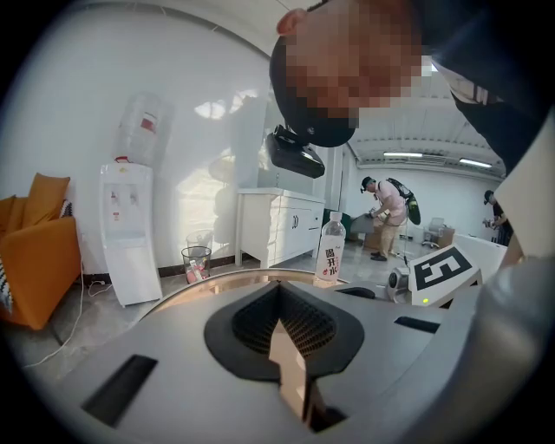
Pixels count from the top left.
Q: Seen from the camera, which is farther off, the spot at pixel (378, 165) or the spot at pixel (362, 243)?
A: The spot at pixel (378, 165).
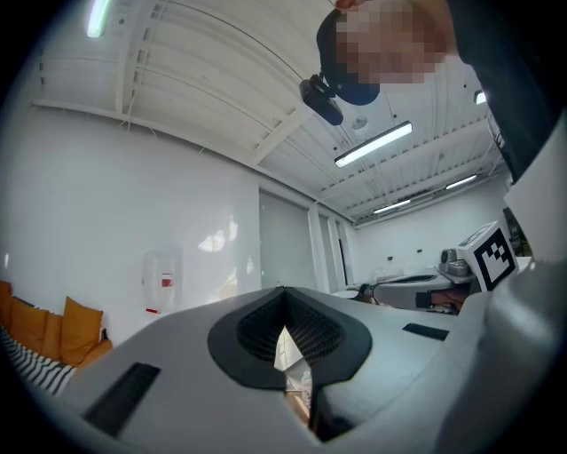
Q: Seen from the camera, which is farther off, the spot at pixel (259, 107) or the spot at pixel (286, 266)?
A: The spot at pixel (286, 266).
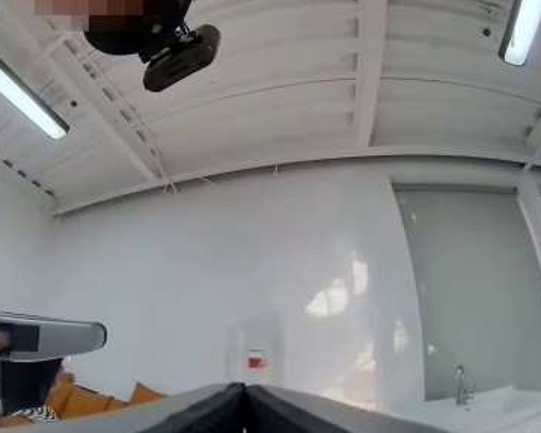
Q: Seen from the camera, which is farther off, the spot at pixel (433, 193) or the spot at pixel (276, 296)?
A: The spot at pixel (433, 193).
